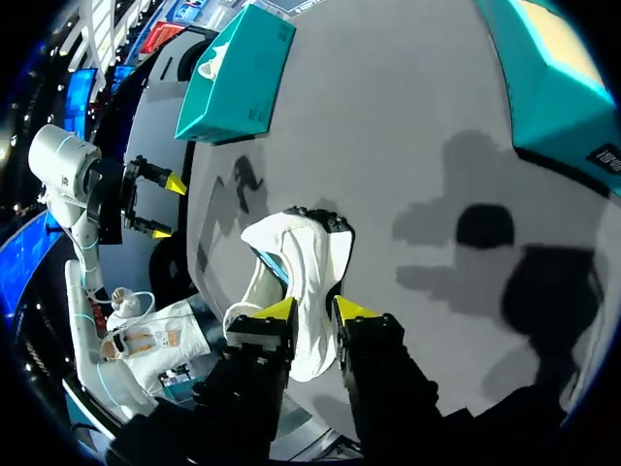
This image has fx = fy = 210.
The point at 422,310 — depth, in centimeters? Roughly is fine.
about 20 cm
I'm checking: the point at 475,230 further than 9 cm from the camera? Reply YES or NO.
YES
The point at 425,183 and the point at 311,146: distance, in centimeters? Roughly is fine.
about 18 cm
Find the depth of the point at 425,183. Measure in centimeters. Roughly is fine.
about 20 cm
